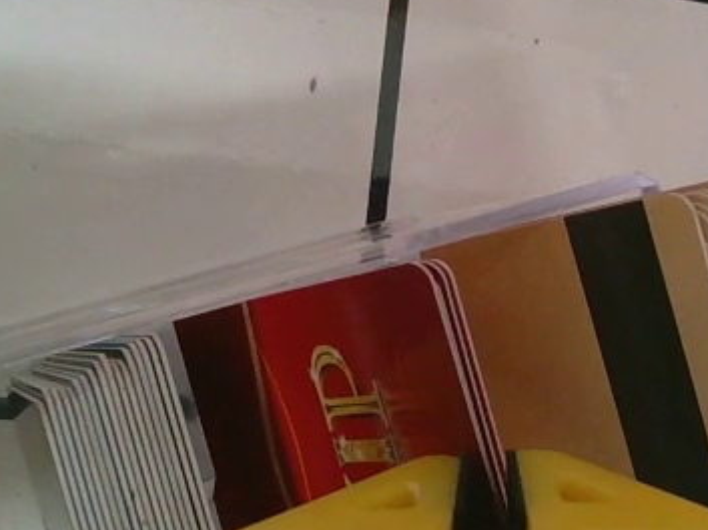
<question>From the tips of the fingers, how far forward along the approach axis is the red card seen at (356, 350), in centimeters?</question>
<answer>Approx. 1.5 cm</answer>
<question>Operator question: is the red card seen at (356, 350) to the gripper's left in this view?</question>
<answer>Yes</answer>
